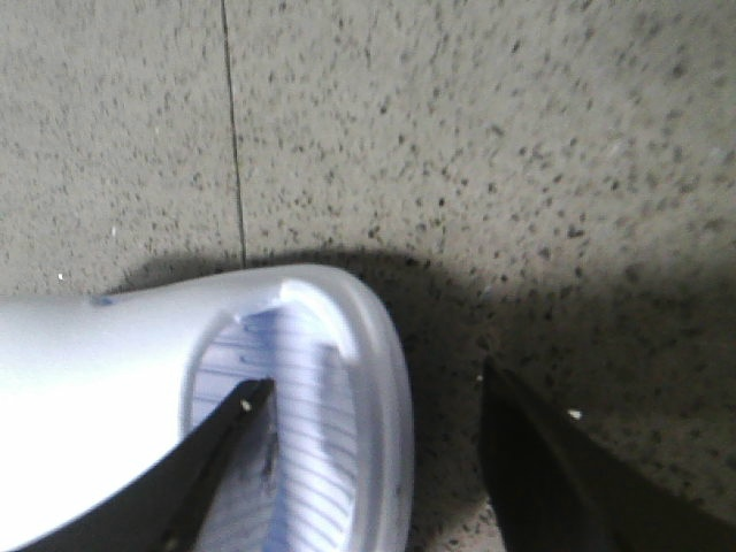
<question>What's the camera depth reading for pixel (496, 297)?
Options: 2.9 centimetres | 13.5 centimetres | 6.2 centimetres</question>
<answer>13.5 centimetres</answer>
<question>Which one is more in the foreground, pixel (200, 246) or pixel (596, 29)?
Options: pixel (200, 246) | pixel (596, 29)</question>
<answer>pixel (596, 29)</answer>
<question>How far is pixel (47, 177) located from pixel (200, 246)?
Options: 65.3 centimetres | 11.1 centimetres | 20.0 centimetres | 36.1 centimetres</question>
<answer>11.1 centimetres</answer>
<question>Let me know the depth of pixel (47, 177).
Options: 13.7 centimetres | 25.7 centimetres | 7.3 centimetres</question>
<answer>25.7 centimetres</answer>
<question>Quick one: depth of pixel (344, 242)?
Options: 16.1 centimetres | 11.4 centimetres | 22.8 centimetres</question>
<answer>16.1 centimetres</answer>
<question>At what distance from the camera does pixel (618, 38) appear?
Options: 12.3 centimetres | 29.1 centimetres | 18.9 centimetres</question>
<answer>12.3 centimetres</answer>
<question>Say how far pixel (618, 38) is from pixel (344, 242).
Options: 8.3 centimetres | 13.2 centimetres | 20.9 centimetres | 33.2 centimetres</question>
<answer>8.3 centimetres</answer>
